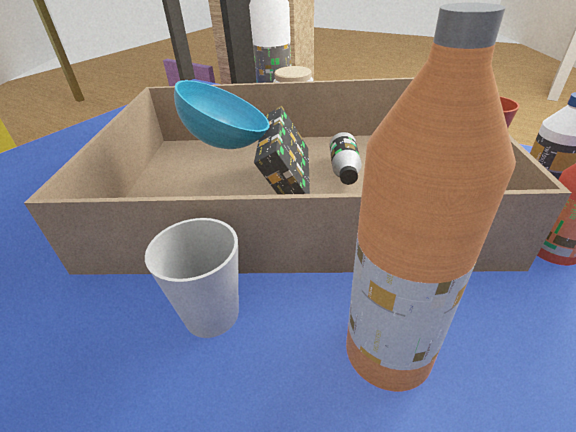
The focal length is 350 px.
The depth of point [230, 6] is 216.9 cm.
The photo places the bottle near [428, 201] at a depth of 19.7 cm.
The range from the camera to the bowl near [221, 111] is 61.0 cm.
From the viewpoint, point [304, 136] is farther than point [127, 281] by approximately 30.3 cm.
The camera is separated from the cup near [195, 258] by 39.9 cm.
